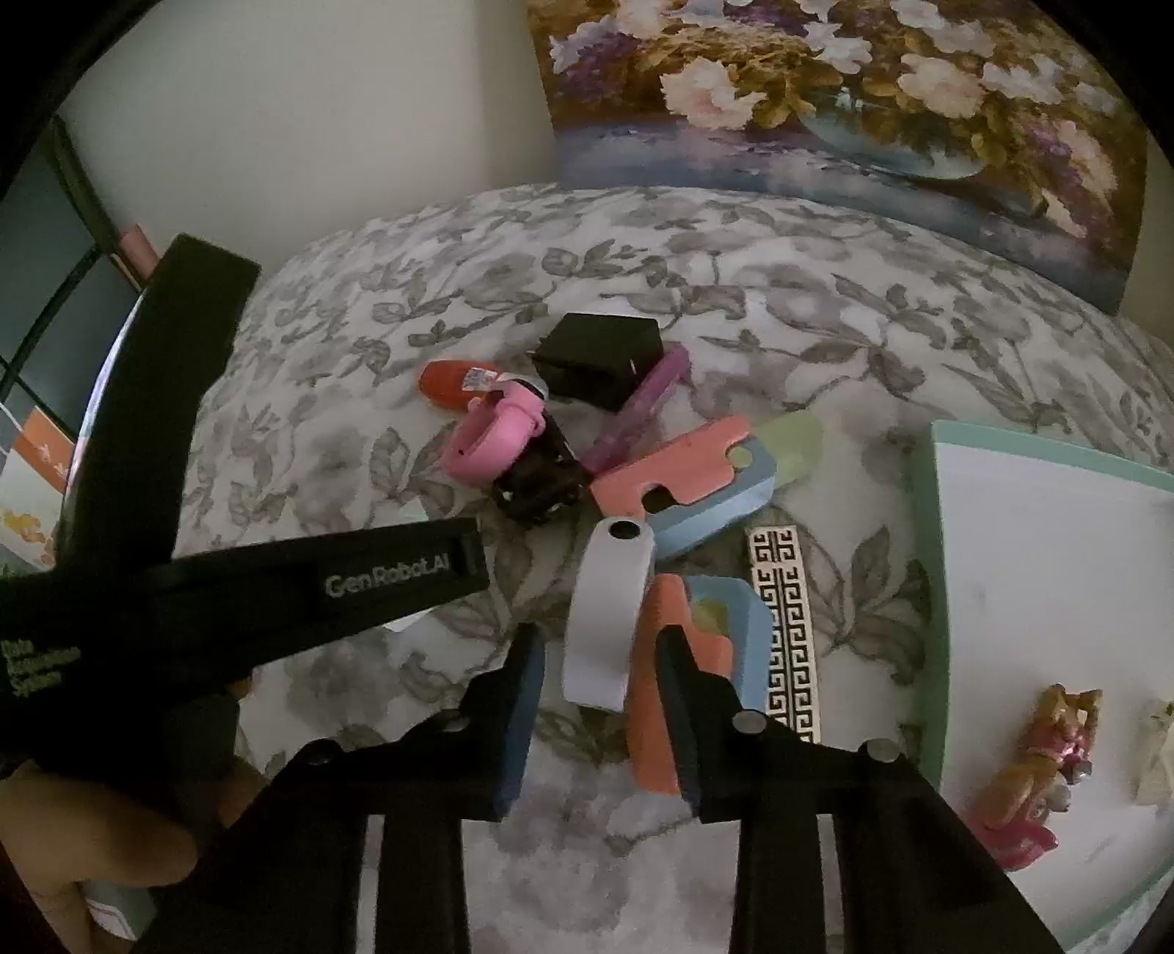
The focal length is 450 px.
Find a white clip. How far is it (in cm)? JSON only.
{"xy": [613, 577], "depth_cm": 12.4}
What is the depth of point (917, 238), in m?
0.242
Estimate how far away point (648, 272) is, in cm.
26.0
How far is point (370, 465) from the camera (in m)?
0.230
